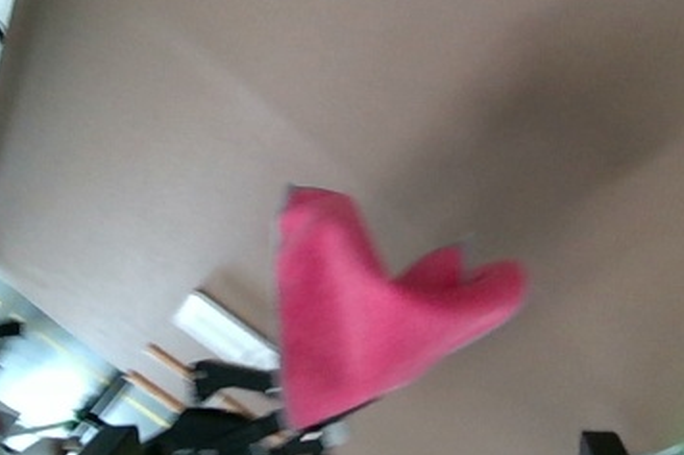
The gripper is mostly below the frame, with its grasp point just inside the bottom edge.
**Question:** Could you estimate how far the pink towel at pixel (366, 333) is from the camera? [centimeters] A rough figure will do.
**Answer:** 47 centimetres

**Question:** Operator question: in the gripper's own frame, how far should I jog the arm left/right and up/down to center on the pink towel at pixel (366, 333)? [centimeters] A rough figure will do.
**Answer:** Left by 2 centimetres and down by 8 centimetres

